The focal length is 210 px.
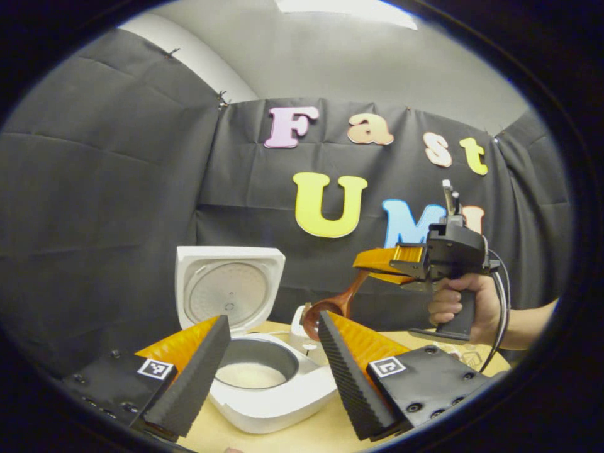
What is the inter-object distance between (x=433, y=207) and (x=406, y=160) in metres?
0.308

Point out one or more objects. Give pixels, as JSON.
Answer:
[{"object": "wooden spoon", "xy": [336, 303]}, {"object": "white rice cooker", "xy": [270, 394]}]

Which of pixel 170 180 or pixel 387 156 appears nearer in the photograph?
pixel 170 180

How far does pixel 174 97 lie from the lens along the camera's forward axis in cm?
70.0

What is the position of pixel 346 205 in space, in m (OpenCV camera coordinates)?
(0.219, -0.114, 0.949)

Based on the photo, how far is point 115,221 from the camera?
0.535 meters

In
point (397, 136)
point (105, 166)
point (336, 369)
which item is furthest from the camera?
point (397, 136)

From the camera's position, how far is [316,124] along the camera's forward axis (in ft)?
3.392

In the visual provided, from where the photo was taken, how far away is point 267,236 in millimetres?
978

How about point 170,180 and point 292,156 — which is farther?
point 292,156

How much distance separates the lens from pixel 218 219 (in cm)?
100.4

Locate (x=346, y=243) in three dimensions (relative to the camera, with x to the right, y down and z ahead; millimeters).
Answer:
(216, 92, 936)

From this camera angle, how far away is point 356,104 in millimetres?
1013

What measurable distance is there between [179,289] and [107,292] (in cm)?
56.8

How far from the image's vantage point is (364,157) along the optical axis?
96.7 centimetres

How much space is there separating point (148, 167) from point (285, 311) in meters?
1.042

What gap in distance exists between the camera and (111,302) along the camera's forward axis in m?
0.481

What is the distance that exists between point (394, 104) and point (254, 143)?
0.939 metres
